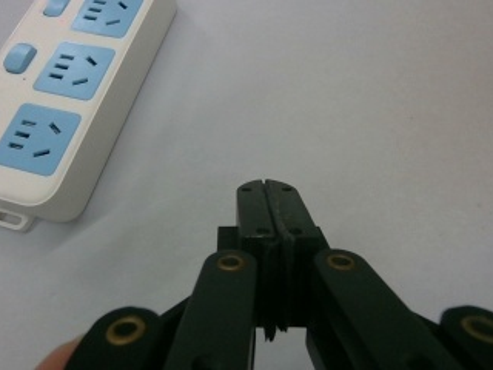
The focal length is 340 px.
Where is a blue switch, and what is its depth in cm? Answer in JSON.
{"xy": [20, 56], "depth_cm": 17.6}
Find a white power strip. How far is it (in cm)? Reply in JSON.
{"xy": [20, 153], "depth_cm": 15.6}
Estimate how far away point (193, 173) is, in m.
0.18
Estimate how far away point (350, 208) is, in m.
0.17
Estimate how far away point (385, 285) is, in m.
0.06
